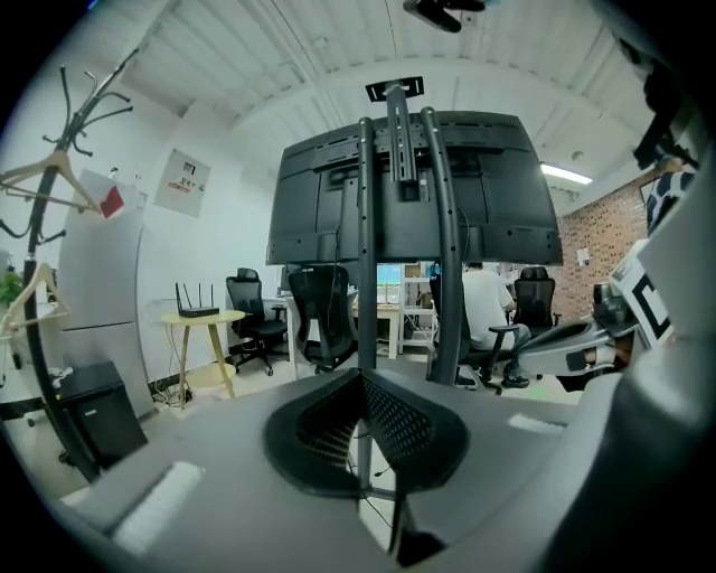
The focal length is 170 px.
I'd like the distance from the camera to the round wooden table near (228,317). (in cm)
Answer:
93.3 cm
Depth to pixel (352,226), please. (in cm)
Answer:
54.2 cm
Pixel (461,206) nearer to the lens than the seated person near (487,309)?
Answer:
Yes
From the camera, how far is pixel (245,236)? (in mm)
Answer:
1868 mm
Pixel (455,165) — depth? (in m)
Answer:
0.459 m
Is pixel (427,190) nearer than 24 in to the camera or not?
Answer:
Yes
